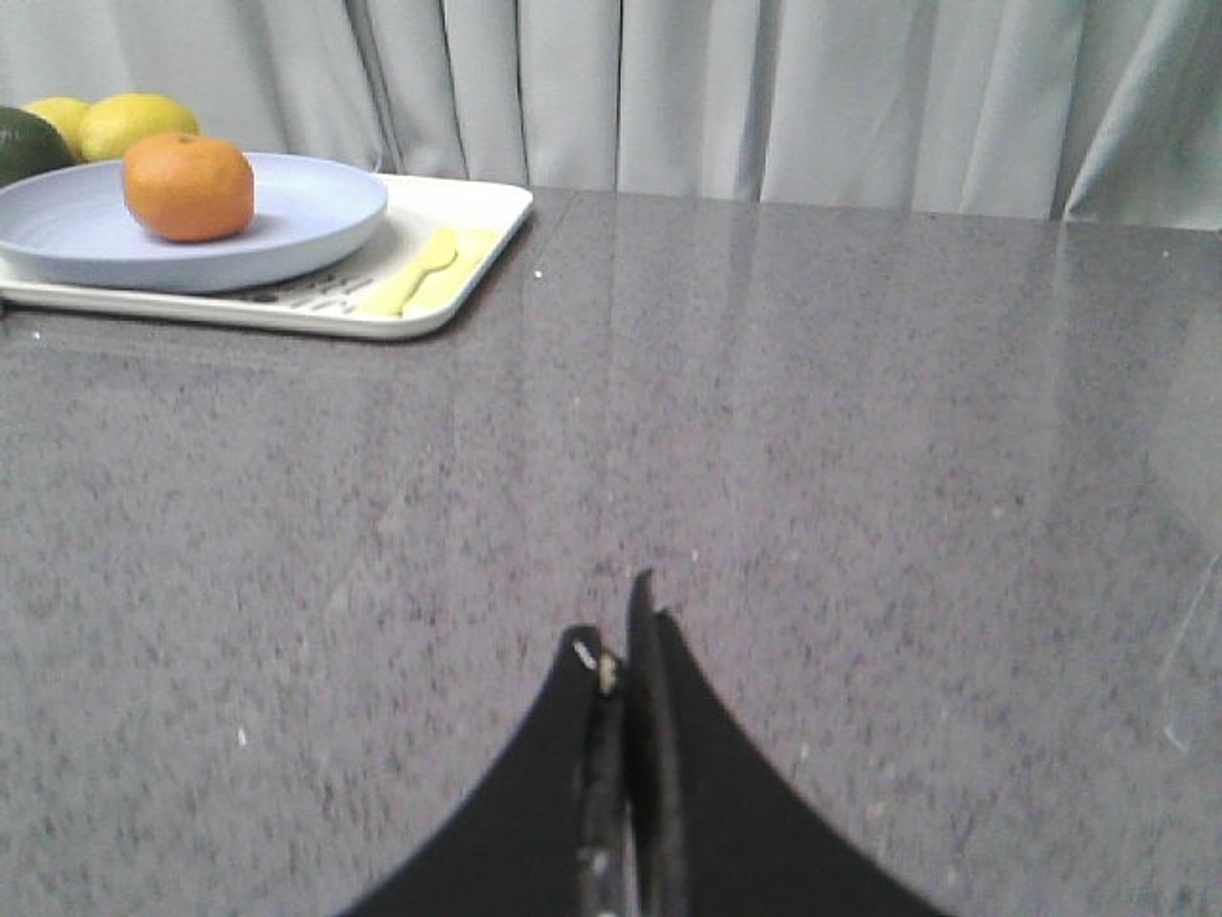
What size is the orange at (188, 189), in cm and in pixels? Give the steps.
Physical size ≈ 6.1 cm
Edges: (188, 134), (188, 241)
Size in pixels = 241 - 134 = 107 px
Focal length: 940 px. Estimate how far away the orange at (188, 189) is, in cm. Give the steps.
Depth = focal length × physical size / size in pixels = 940 × 6.1 / 107 = 53.6 cm
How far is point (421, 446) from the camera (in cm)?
38.2
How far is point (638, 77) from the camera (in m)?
0.696
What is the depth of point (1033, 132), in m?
0.686
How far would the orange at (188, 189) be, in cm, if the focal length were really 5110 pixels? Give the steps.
Depth = focal length × physical size / size in pixels = 5110 × 6.1 / 107 = 291.3 cm
